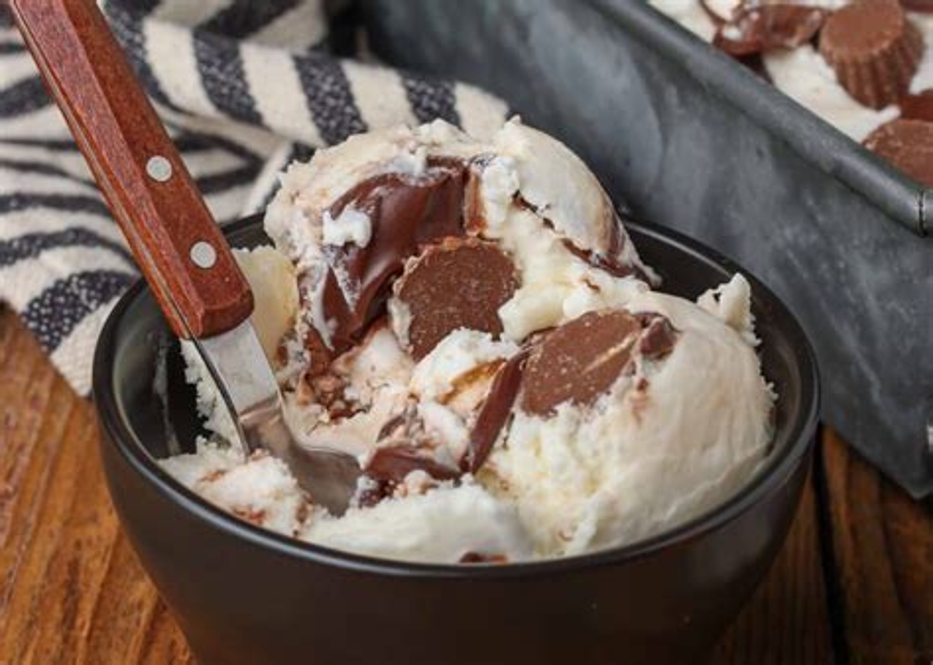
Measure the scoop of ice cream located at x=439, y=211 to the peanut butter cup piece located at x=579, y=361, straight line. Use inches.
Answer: I get 1.8 in.
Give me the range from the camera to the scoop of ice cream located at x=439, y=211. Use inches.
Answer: Estimated at 16.6 in.
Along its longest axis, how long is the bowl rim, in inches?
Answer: I'd say 4.4 in.
